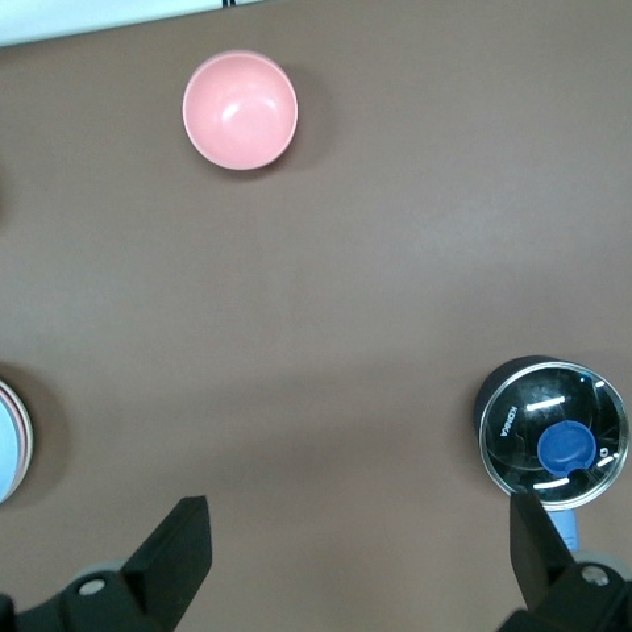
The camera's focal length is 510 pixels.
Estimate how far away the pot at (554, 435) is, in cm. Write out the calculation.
Actual size ≈ 18.5 cm
Edge pixels: (551, 358), (551, 508)
Size in the image = 508 - 358 = 150 px
Depth = focal length * actual size / size in the image = 510 * 18.5 / 150 = 62.9 cm
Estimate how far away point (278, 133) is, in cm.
62.5
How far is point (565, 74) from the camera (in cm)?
63.6
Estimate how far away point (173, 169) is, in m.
0.649
